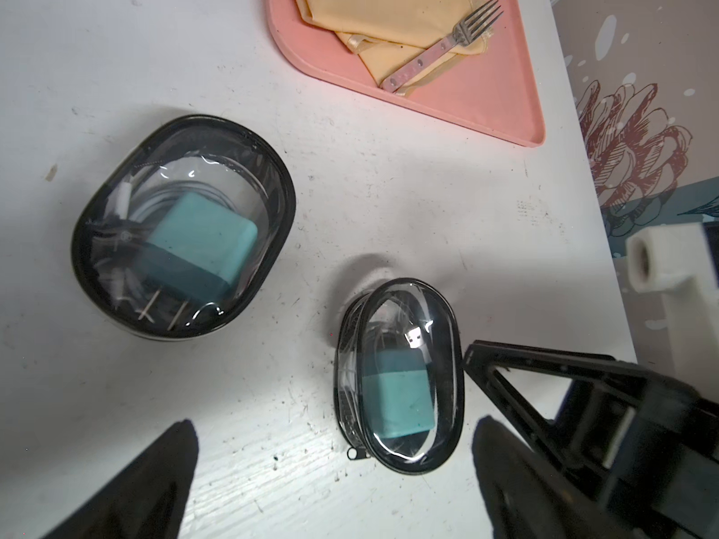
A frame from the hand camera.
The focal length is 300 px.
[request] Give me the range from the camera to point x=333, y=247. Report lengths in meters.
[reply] 0.213
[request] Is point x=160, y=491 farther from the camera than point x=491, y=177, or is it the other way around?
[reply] point x=491, y=177
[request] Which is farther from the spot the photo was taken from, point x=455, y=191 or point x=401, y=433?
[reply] point x=455, y=191
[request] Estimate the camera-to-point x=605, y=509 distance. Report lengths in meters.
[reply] 0.144
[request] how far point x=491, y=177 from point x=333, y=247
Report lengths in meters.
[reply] 0.229
